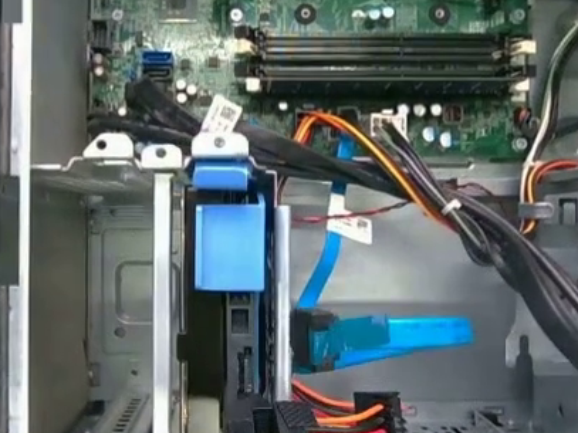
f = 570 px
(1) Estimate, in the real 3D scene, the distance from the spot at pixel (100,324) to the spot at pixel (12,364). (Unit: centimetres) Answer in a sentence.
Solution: As the crow flies, the spot at pixel (100,324) to the spot at pixel (12,364) is 16.6 cm.
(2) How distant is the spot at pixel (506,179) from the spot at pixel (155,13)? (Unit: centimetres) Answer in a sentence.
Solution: The distance from the spot at pixel (155,13) to the spot at pixel (506,179) is 21.8 cm.
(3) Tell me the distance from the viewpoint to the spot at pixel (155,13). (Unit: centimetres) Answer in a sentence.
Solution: The distance from the camera to the spot at pixel (155,13) is 30.7 cm.
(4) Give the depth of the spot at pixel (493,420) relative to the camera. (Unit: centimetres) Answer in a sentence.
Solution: The photo places the spot at pixel (493,420) at a depth of 33.0 cm.
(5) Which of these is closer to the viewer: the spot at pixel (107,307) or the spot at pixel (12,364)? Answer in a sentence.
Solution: Measured from the camera, the closer of the spot at pixel (107,307) and the spot at pixel (12,364) is the spot at pixel (12,364).
